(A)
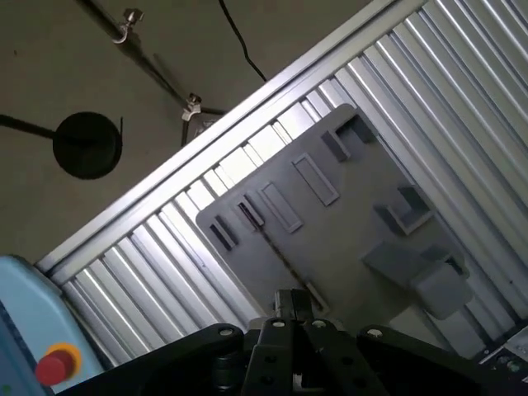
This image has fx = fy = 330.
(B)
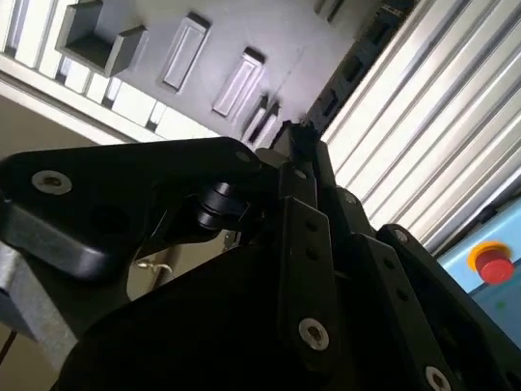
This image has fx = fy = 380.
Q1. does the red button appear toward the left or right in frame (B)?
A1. right

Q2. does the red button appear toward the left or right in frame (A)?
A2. left

